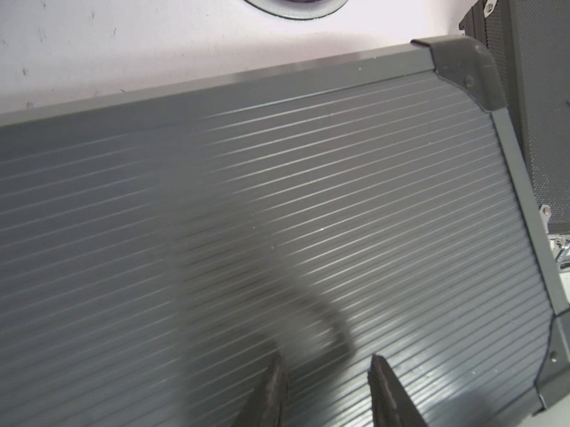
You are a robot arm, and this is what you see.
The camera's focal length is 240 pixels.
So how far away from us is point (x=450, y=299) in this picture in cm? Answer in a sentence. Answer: From the viewpoint of this photo, point (x=450, y=299) is 11.0 cm away.
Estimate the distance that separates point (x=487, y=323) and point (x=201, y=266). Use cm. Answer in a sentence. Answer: The 3D distance between point (x=487, y=323) and point (x=201, y=266) comes to 14.0 cm.
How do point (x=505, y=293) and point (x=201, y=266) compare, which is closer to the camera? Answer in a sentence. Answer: Between point (x=505, y=293) and point (x=201, y=266), the one closer to the camera is point (x=201, y=266).
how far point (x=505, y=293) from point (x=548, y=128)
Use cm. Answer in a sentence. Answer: As the crow flies, point (x=505, y=293) to point (x=548, y=128) is 15.2 cm.
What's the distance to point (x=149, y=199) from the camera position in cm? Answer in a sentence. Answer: Point (x=149, y=199) sits 9.7 cm from the camera.
